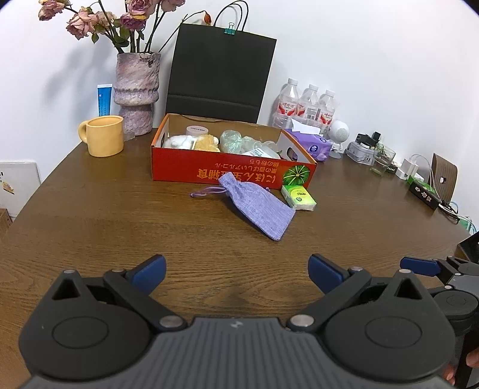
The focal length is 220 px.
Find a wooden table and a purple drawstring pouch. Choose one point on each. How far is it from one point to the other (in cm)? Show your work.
Wooden table: at (120, 227), depth: about 28.8 cm
Purple drawstring pouch: at (257, 206), depth: about 34.4 cm
Gap in the image plane: about 20.1 cm
Depth gap = 34.4 - 28.8 = 5.6 cm
Distance = sqrt(gap in the image plane^2 + depth gap^2) = sqrt(20.1^2 + 5.6^2) = 20.9 cm
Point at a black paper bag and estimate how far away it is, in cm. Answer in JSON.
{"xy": [218, 72], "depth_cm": 49.5}
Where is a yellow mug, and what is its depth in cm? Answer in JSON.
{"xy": [103, 136], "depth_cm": 41.4}
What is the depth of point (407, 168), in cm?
75.0
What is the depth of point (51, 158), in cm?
63.3
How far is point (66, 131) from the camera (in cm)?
59.4
